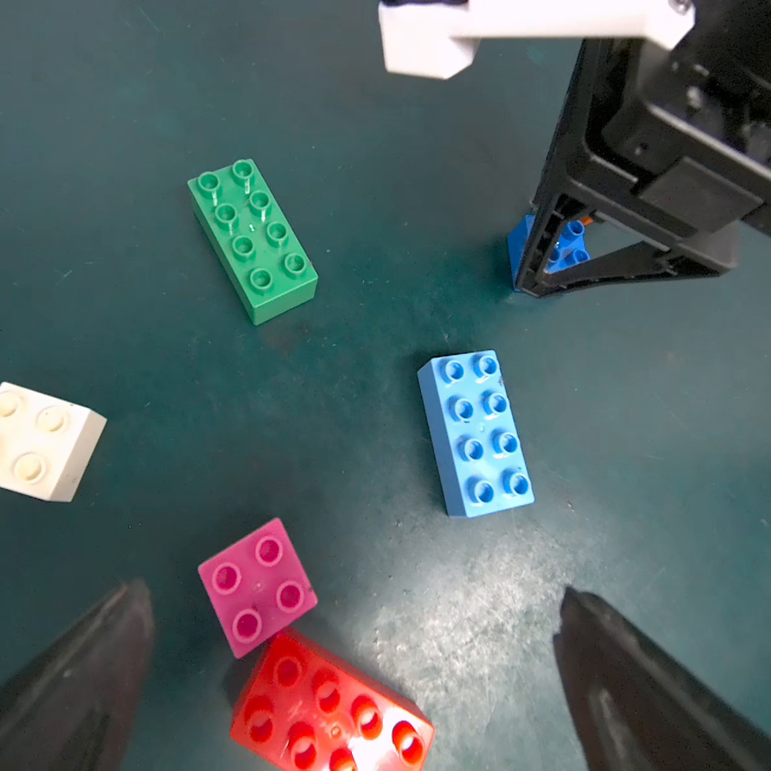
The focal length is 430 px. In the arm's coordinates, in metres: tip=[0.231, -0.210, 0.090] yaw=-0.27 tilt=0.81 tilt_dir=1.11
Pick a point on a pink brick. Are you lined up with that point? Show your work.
Pink brick: at (256, 582)
Spot straight below the gripper: (317, 579)
Offset right in the image ≈ -0.023 m
Offset up in the image ≈ 0.002 m
Image right, in the arm's axes = (cos(yaw), sin(yaw)) = (cos(-0.27), sin(-0.27)) = (0.964, -0.267)
Image up, in the arm's axes = (-sin(yaw), cos(yaw)) = (0.267, 0.964)
Move = offset right × image right + offset up × image up = -0.023 × (0.964, -0.267) + 0.002 × (0.267, 0.964) = (-0.022, 0.008) m
Target = tip + move = (0.231, -0.210) + (-0.022, 0.008) = (0.209, -0.202) m
Distance to move = √((-0.022)² + 0.008²) = 0.023 m
Lined up (within 0.02 m)? 0.023 ≥ 0.02, so no
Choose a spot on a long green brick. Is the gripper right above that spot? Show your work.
Long green brick: at (247, 229)
Spot straight below the gripper: (317, 579)
Offset right in the image ≈ -0.035 m
Offset up in the image ≈ 0.134 m
Image right, in the arm's axes = (cos(yaw), sin(yaw)) = (cos(-0.27), sin(-0.27)) = (0.964, -0.267)
Image up, in the arm's axes = (-sin(yaw), cos(yaw)) = (0.267, 0.964)
Move = offset right × image right + offset up × image up = -0.035 × (0.964, -0.267) + 0.134 × (0.267, 0.964) = (0.002, 0.139) m
Target = tip + move = (0.231, -0.210) + (0.002, 0.139) = (0.233, -0.071) m
Distance to move = √(0.002² + 0.139²) = 0.139 m
Lined up (within 0.02 m)? 0.139 ≥ 0.02, so no
